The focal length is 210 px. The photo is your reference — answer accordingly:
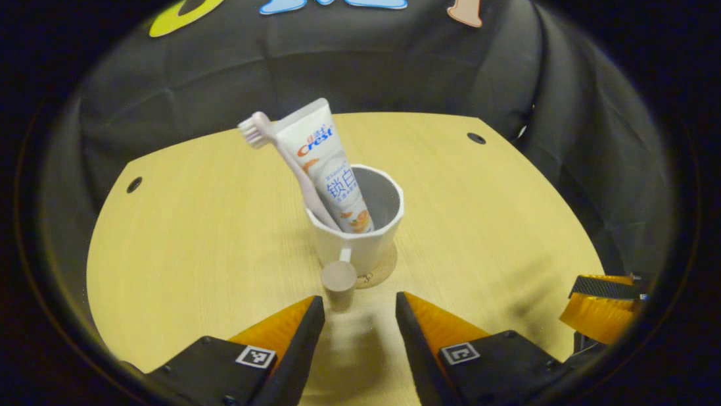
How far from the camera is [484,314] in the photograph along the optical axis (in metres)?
0.19

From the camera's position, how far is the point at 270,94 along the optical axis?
434 millimetres

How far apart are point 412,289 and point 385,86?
540mm

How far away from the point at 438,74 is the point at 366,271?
1.974ft

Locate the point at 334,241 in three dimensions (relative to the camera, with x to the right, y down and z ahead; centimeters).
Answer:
(-1.8, 3.1, 14.5)

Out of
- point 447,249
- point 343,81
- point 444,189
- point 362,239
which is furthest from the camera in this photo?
point 343,81

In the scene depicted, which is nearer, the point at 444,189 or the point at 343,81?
the point at 444,189

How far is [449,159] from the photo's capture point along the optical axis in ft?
1.27

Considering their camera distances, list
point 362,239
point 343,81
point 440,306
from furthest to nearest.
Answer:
point 343,81
point 440,306
point 362,239

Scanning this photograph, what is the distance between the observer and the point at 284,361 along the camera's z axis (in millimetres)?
60

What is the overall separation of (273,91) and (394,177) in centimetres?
39.8

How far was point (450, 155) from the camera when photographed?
1.298 feet

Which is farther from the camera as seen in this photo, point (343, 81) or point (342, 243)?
point (343, 81)

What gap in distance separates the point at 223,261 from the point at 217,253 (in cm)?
1.7

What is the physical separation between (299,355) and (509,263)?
11.78 inches

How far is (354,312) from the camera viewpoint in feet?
0.64

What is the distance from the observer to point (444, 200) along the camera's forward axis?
31.2 centimetres

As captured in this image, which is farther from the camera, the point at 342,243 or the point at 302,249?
the point at 302,249

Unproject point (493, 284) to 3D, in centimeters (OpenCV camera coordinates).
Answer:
(17.9, 12.0, 21.8)

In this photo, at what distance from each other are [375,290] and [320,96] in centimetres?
51.3

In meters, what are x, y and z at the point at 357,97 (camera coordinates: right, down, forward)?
(-0.006, -0.321, 0.500)

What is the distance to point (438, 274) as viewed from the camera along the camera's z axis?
0.23m

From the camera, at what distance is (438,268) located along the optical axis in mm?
235
